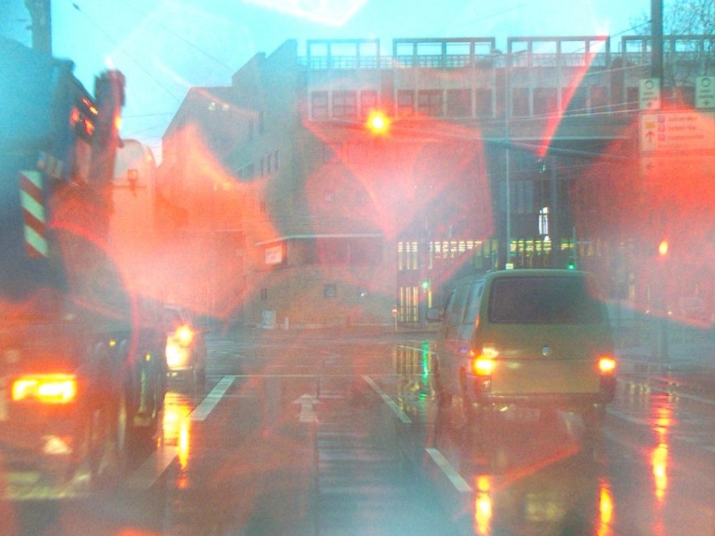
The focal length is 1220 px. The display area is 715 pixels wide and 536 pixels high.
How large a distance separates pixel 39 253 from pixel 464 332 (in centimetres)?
655

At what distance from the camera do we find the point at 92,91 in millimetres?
9044

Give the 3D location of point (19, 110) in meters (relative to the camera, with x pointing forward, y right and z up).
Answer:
(8.86, -2.44, 1.08)

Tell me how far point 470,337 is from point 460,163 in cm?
2244

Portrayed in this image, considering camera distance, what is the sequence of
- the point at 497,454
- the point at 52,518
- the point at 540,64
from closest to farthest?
the point at 52,518 < the point at 497,454 < the point at 540,64

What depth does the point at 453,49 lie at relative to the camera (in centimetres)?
3630

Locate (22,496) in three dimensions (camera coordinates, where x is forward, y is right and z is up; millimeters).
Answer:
(8339, -2298, -1490)

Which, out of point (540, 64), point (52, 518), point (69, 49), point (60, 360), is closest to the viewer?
point (52, 518)

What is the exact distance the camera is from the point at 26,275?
9045 mm

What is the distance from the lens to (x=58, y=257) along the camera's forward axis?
30.1 ft

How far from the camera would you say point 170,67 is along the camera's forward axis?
9128mm

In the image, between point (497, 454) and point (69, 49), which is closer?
point (69, 49)

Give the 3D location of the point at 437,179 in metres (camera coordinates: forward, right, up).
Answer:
(36.51, 2.37, 2.49)

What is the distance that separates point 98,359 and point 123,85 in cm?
205

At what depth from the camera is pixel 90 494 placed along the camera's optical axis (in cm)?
806

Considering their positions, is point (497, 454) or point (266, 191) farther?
point (497, 454)

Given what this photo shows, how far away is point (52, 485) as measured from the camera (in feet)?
26.7

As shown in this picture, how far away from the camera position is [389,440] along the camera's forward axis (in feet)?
47.0

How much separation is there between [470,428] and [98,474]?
730cm

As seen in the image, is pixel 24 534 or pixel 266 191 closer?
pixel 24 534

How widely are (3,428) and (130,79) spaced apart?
262 centimetres

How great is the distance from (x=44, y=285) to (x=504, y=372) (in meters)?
6.83

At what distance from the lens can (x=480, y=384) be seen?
14.5 metres
